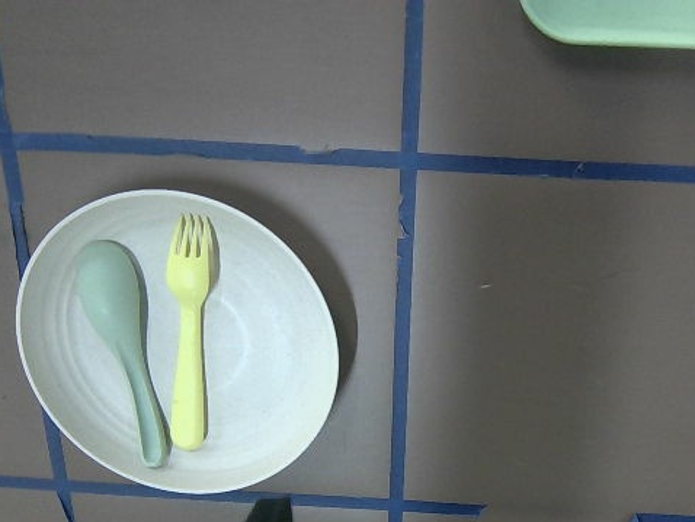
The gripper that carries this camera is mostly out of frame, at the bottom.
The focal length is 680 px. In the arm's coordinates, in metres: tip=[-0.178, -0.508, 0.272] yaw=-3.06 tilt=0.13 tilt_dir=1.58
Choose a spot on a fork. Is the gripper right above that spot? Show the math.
Fork: at (191, 351)
Going straight down, the gripper lands at: (478, 261)
Offset right in the image ≈ -0.185 m
Offset up in the image ≈ -0.054 m
Image right, in the arm's axes = (cos(yaw), sin(yaw)) = (cos(-3.06), sin(-3.06)) = (-0.997, -0.082)
Image up, in the arm's axes = (-sin(yaw), cos(yaw)) = (0.082, -0.997)
Move = offset right × image right + offset up × image up = -0.185 × (-0.997, -0.082) + (-0.054) × (0.082, -0.997) = (0.180, 0.069) m
Target = tip + move = (-0.178, -0.508) + (0.180, 0.069) = (0.002, -0.439) m
Distance to move = √(0.180² + 0.069²) = 0.193 m
Lined up (within 0.02 m)? 0.193 ≥ 0.02, so no
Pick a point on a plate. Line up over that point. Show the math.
Plate: at (266, 365)
Going straight down, the gripper lands at: (478, 261)
Offset right in the image ≈ -0.140 m
Offset up in the image ≈ -0.068 m
Image right, in the arm's axes = (cos(yaw), sin(yaw)) = (cos(-3.06), sin(-3.06)) = (-0.997, -0.082)
Image up, in the arm's axes = (-sin(yaw), cos(yaw)) = (0.082, -0.997)
Move = offset right × image right + offset up × image up = -0.140 × (-0.997, -0.082) + (-0.068) × (0.082, -0.997) = (0.134, 0.079) m
Target = tip + move = (-0.178, -0.508) + (0.134, 0.079) = (-0.044, -0.429) m
Distance to move = √(0.134² + 0.079²) = 0.156 m
Lined up to begin with (within 0.02 m)? 0.156 ≥ 0.02, so no
